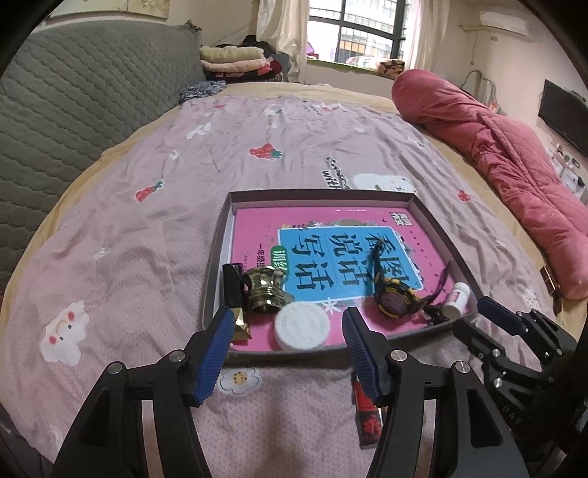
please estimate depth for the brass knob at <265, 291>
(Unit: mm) 197 mm.
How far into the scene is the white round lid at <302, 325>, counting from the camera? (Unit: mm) 191 mm.
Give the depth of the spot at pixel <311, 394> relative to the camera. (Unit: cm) 17 cm.
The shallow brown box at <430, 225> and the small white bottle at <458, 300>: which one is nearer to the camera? The small white bottle.
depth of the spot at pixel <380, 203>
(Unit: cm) 35 cm.
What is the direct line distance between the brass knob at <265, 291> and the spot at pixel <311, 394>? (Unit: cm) 10 cm.
